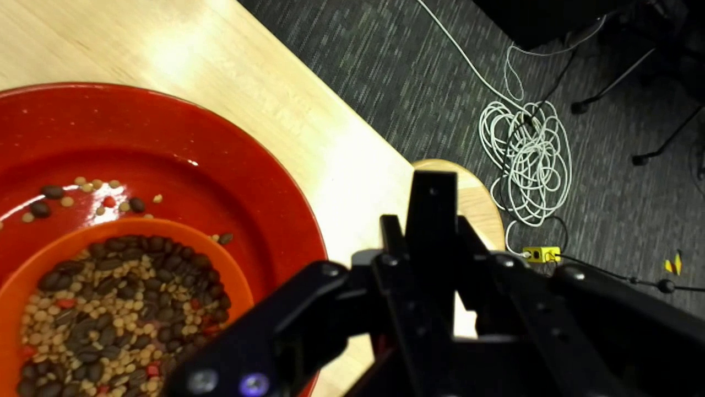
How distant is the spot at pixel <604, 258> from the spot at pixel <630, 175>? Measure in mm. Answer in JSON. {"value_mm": 565}
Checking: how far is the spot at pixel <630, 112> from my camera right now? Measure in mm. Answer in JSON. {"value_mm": 2432}
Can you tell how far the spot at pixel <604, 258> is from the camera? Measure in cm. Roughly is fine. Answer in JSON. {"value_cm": 220}
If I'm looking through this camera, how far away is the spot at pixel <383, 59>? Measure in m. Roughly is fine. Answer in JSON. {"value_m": 1.61}
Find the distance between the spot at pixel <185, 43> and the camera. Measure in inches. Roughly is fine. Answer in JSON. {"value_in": 11}
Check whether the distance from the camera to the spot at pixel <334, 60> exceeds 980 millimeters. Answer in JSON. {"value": true}
